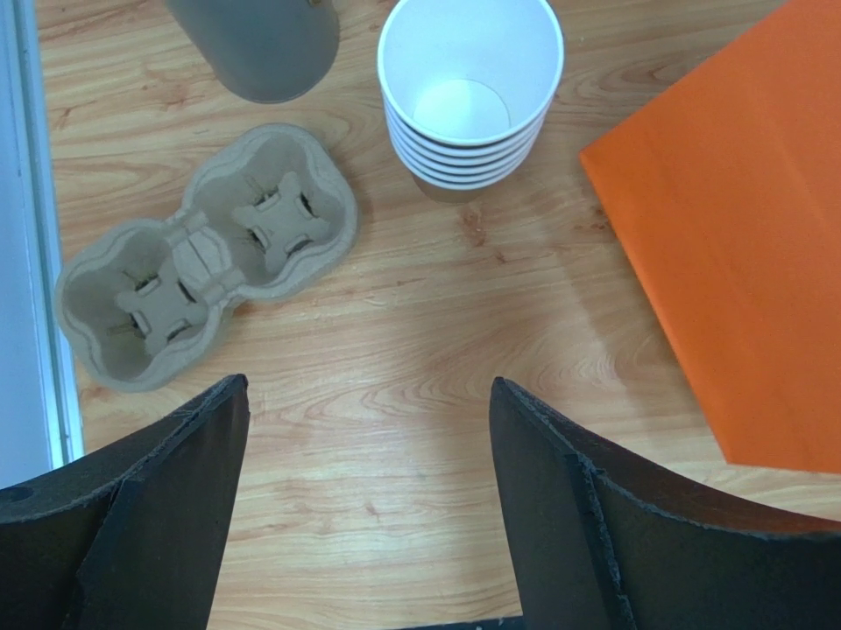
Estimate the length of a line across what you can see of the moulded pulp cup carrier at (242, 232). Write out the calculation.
Physical size ≈ 21.4 cm
Opposite edges: (75, 354), (335, 166)
Size in the image = √((335 − 75)² + (354 − 166)²) = 321 px
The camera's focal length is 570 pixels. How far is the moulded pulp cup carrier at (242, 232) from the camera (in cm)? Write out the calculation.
Depth = focal length × physical size / size in the image = 570 × 21.4 / 321 = 38.0 cm
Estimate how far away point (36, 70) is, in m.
0.470
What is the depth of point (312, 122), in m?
0.438
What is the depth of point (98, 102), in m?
0.455
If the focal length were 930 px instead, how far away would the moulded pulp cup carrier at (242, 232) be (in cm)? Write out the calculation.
Depth = focal length × physical size / size in the image = 930 × 21.4 / 321 = 62.0 cm
